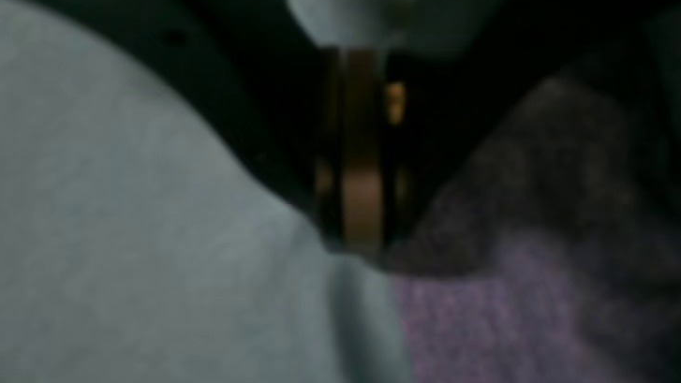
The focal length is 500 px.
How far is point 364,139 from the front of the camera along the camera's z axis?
93 millimetres

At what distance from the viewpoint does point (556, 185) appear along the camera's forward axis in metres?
0.130

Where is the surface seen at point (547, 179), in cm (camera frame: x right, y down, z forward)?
(5.5, -0.3, 13.0)

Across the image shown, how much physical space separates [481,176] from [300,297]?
55 millimetres

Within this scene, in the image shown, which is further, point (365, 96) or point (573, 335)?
point (573, 335)

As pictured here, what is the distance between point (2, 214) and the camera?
102 mm

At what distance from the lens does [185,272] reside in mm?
107

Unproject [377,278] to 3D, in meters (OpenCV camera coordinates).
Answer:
(0.009, 0.020, 0.115)

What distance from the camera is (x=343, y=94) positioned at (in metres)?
0.096

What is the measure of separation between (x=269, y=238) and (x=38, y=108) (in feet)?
0.182

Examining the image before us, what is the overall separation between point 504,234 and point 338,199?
5.2 cm

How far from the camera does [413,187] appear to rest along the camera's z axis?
0.087 meters

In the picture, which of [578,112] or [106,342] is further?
[578,112]

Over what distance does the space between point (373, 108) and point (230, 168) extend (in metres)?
0.038

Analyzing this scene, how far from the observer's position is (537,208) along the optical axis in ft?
0.418

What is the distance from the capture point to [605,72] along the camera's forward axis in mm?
139

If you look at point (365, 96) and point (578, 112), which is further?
point (578, 112)
